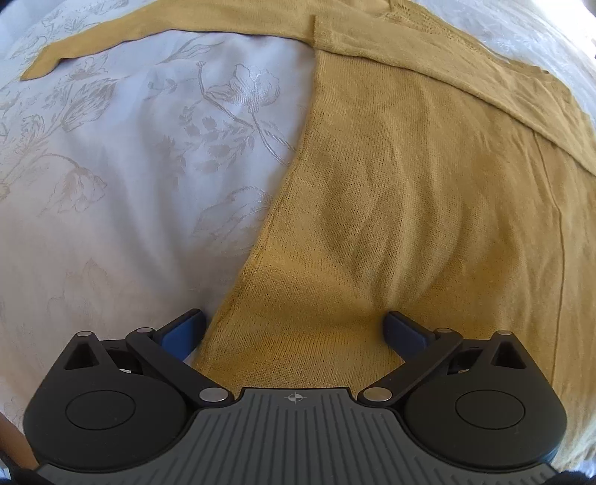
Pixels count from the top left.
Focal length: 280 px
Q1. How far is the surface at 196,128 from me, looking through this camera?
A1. 0.144 metres.

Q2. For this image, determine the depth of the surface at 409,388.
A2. 0.061 metres or so.

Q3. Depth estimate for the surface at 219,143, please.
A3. Maybe 0.140 metres.

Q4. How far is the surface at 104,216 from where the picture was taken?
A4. It's roughly 0.125 metres from the lens.

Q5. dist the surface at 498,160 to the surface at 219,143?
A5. Best guess: 0.179 metres.

